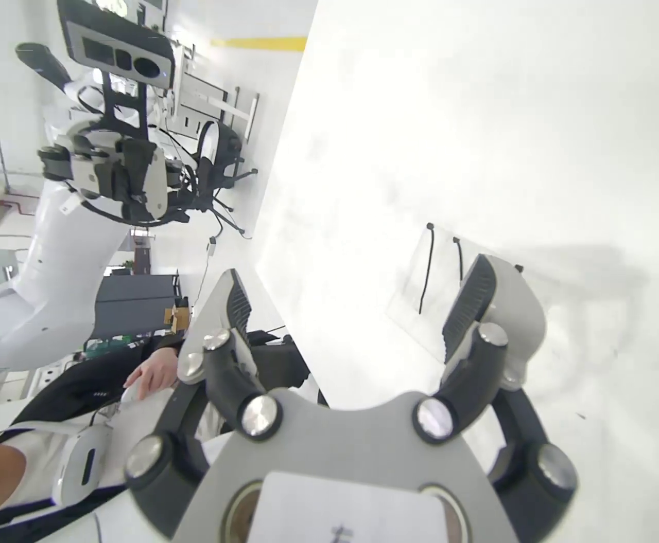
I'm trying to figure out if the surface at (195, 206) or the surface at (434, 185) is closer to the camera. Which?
the surface at (434, 185)

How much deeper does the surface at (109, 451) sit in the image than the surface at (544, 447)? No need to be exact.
55 cm

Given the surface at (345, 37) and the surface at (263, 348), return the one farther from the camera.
the surface at (263, 348)

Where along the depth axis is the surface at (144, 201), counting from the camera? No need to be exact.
19 cm

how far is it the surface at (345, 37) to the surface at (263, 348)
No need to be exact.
85 cm

